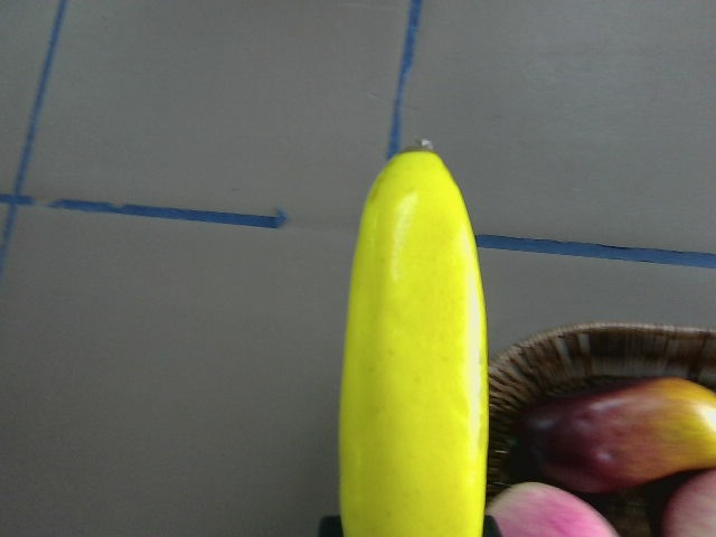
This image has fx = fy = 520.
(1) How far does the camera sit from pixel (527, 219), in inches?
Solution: around 15 in
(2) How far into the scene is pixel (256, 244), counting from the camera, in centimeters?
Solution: around 47 cm
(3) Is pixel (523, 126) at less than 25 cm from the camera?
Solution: no
